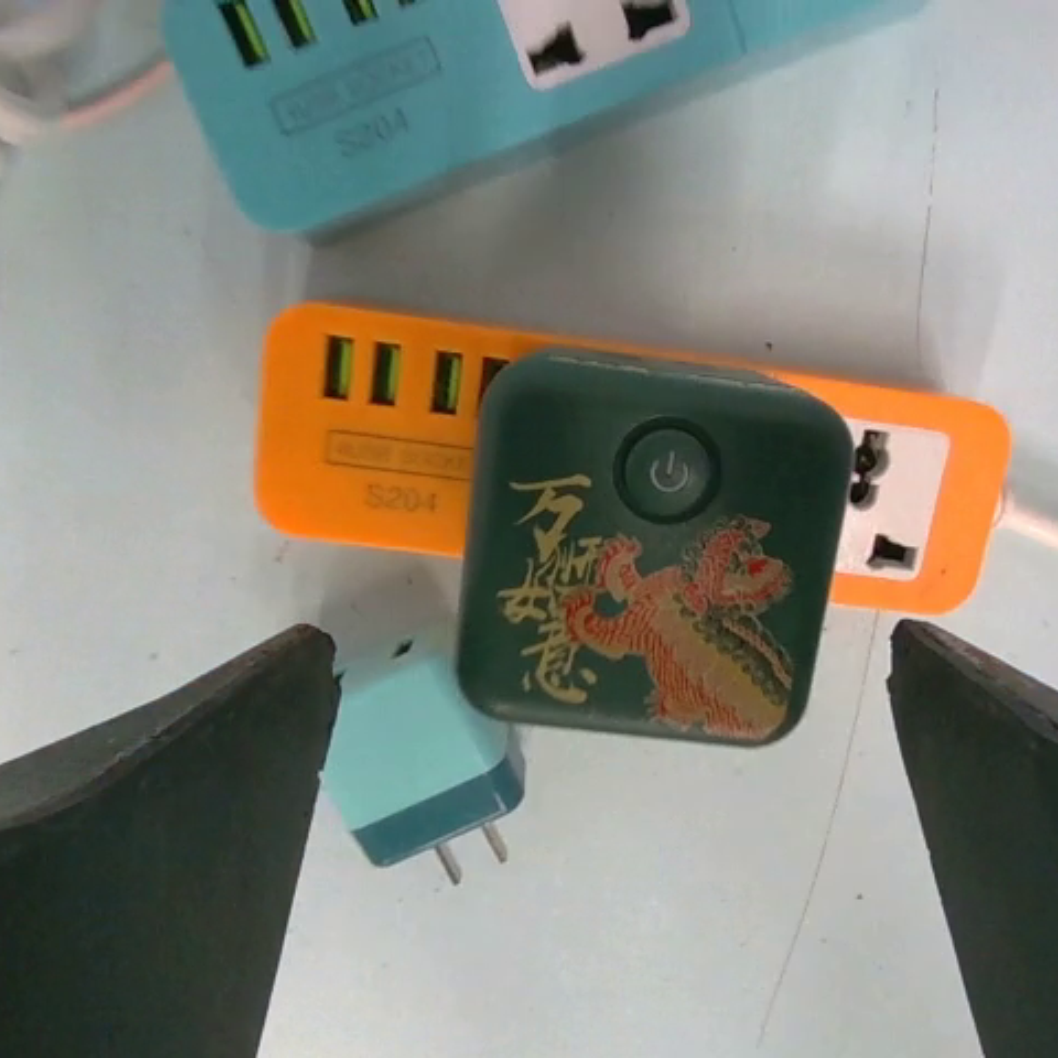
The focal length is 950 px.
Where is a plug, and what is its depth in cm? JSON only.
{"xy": [422, 776], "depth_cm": 21.8}
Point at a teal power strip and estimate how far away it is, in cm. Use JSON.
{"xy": [369, 100], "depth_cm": 18.0}
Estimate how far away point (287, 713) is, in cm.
12.7
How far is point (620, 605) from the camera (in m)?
0.14
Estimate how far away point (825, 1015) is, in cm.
27.6
